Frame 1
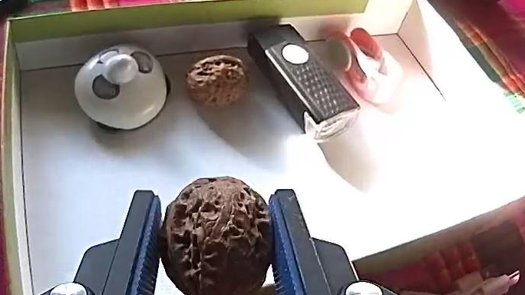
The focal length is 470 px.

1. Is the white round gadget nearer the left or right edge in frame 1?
Left.
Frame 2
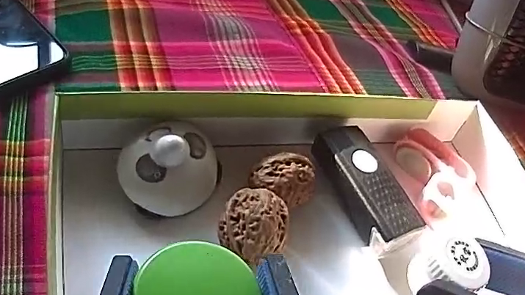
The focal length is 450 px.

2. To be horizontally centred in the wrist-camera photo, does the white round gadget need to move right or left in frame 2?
Right.
